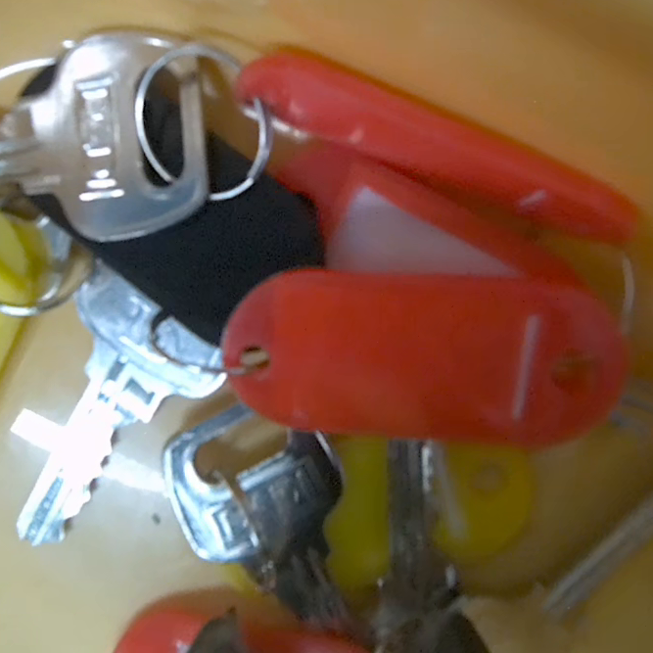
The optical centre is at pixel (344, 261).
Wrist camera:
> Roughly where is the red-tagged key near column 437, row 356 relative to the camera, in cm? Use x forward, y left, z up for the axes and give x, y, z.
(8.1, -1.2, -1.1)
